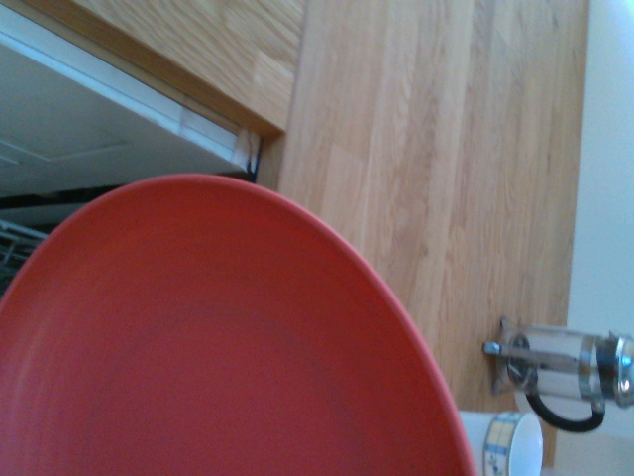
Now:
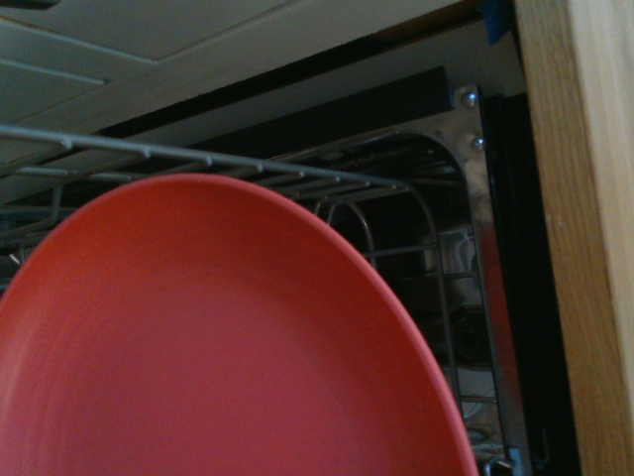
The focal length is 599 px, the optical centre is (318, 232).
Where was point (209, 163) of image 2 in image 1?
[5, 228]
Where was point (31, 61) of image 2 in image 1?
out of view
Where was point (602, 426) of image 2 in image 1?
out of view
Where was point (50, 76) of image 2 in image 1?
out of view
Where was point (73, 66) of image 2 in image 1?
out of view
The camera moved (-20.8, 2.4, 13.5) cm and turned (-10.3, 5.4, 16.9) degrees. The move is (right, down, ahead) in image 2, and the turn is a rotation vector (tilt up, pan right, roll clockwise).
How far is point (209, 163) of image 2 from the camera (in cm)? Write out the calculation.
Same point in image 1: (5, 228)
Lens distortion: small
Corrected for the turn = (5, 228) rotated by (10.3, -5.4, -16.9) degrees = (-74, 224)
Parallax in x = -74 - 209 = -283 px
Pixels from centre = -74 - 318 = -392 px
Depth = (focal length * move right - pixels from centre * move ahead) / parallax = (599 * (-20.8) - (-392) * 13.5) / (-283) = (-12459.2 - (-5292)) / (-283) = -7167.2 / (-283) = 25.3 cm
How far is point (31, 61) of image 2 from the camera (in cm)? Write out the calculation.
Same point in image 1: out of view, so can't triangulate
Depth by eye: about 32.7 cm
